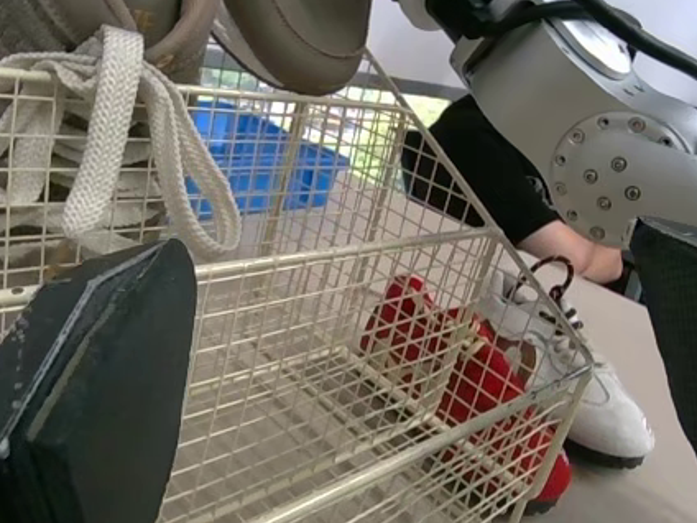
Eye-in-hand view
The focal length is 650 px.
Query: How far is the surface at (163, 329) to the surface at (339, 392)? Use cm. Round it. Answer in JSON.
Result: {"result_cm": 32}
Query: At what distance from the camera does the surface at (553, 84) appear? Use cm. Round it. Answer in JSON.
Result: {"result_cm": 24}
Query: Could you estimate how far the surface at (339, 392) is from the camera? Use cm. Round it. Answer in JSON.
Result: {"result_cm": 39}
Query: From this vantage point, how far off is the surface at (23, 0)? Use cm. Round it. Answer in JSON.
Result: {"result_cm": 18}
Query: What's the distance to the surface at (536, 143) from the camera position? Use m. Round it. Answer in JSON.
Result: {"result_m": 0.26}
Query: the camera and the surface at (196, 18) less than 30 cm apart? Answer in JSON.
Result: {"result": true}
